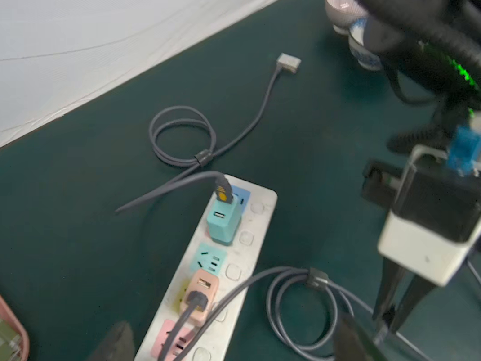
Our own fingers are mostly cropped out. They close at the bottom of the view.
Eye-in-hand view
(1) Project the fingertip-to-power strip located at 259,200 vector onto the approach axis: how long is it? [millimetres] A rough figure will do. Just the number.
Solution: 262
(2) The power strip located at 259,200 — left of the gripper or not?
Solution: no
